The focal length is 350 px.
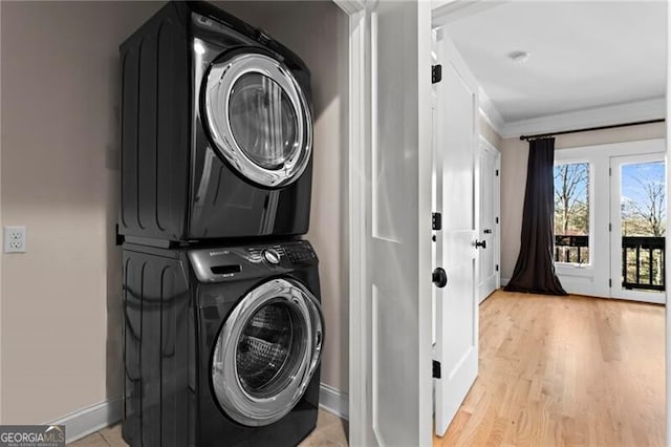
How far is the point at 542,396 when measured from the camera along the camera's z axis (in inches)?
86.0

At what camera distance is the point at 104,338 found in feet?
5.57

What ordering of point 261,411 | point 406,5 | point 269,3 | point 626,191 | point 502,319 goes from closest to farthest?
point 406,5
point 261,411
point 269,3
point 502,319
point 626,191

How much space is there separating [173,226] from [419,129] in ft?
3.08

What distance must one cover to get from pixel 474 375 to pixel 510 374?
1.15ft

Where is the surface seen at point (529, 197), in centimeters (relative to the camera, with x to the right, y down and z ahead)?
(292, -39, 523)

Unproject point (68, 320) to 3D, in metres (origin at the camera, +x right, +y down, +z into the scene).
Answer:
(-1.21, 0.44, 1.58)

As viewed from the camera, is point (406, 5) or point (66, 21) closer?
point (406, 5)

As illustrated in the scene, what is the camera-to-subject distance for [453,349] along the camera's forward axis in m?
1.93

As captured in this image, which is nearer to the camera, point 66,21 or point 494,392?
point 66,21

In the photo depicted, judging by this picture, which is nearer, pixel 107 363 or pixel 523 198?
pixel 107 363

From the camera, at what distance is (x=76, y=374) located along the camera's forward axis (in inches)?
63.3

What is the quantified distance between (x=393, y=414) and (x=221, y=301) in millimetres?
718

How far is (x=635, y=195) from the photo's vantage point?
15.4 ft

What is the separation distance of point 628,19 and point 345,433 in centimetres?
345

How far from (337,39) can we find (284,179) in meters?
0.87

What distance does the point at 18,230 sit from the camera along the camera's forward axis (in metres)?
1.44

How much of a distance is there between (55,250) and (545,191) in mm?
5668

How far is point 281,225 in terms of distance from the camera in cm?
158

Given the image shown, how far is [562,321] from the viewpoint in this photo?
12.4 ft

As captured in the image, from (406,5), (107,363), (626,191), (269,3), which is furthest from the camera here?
(626,191)

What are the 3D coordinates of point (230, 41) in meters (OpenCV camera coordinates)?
(-0.41, -0.70, 1.34)

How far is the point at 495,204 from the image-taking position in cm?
538
